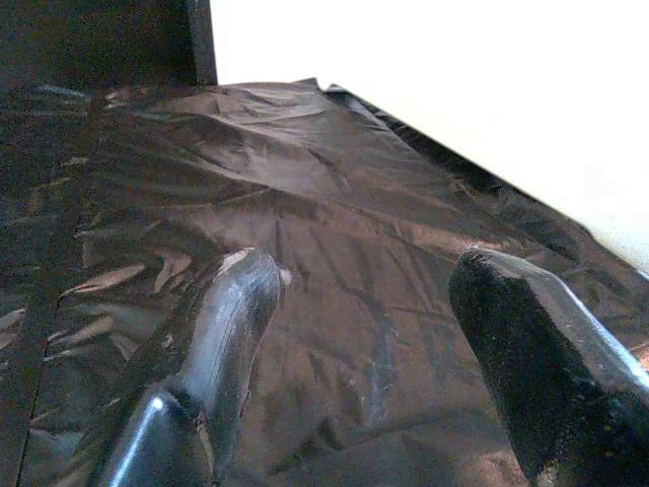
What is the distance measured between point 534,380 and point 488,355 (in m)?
0.016

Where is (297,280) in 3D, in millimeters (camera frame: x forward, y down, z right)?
(253, 23, -19)

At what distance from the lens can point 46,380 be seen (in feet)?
0.624

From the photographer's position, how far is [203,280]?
7.8cm

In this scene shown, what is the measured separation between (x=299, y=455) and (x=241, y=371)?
0.398ft

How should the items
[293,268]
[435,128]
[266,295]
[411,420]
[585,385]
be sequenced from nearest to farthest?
[585,385] < [266,295] < [411,420] < [293,268] < [435,128]

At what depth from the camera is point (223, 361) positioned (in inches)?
2.56

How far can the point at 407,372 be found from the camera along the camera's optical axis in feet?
0.699

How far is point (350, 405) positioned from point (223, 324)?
5.72 inches

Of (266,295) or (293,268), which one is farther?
(293,268)

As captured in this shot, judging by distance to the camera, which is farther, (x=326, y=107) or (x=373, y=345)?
(x=326, y=107)

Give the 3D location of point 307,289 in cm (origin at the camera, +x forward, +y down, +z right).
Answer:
(24.9, 2.8, -1.2)

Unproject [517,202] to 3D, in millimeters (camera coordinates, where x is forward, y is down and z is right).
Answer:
(362, -35, 167)

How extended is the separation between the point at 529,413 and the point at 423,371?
0.150 m

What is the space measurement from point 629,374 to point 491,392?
0.030 meters

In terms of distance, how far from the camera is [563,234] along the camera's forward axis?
324 millimetres

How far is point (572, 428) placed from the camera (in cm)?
6.1

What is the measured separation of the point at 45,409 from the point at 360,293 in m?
0.167

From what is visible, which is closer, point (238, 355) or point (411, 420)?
point (238, 355)

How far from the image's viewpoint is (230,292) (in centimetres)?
7.5

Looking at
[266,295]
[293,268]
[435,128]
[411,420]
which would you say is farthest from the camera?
[435,128]

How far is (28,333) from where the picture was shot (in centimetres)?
20.6

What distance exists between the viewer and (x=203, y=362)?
6.1 centimetres
